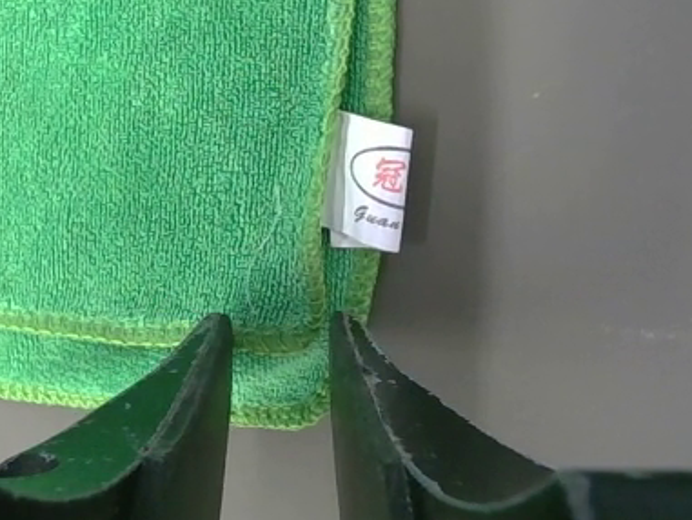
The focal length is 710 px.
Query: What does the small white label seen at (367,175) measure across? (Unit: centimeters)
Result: Around 1.6 cm, I'd say.
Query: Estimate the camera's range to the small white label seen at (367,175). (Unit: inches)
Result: The depth is 5.6 in.
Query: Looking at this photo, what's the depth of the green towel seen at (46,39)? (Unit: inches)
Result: It's roughly 6.5 in from the lens.
